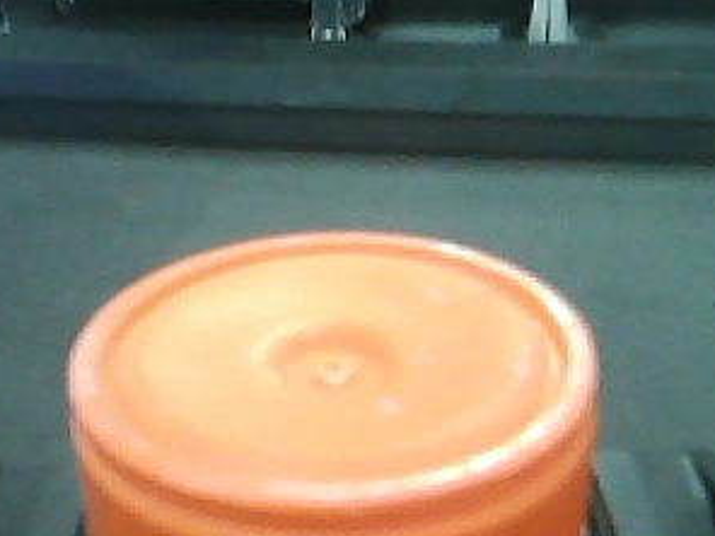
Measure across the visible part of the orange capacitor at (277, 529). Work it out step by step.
True size ≈ 3.9 cm
Opposite edges: (88, 529), (585, 529)
Size in the image = 585 − 88 = 497 px
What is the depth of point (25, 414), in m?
0.671
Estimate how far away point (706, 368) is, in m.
0.712
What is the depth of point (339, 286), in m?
0.108
